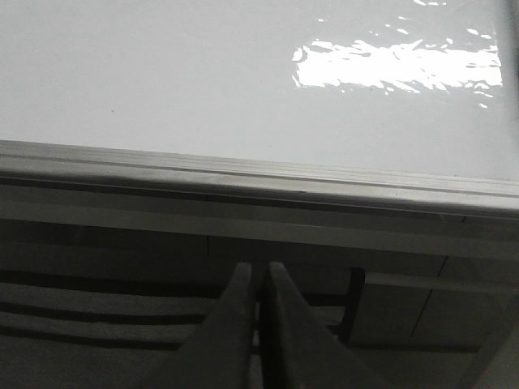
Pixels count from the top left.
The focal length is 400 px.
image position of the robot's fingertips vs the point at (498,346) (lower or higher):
Higher
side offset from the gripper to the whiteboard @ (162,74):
Left: 5.6 cm
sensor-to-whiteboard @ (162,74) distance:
24.2 cm
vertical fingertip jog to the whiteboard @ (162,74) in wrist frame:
Up: 4.6 cm
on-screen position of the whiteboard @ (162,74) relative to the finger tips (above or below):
Above
